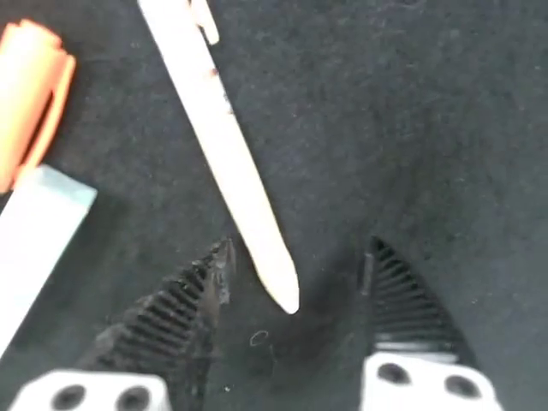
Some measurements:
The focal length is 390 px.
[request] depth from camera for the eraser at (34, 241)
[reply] Around 3.9 in.
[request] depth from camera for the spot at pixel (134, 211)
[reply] Around 4.5 in.
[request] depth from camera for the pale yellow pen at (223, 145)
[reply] Around 4.3 in.
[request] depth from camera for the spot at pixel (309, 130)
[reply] Around 4.6 in.
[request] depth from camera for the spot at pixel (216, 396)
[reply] Around 5.6 in.
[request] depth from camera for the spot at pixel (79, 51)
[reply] Around 3.9 in.
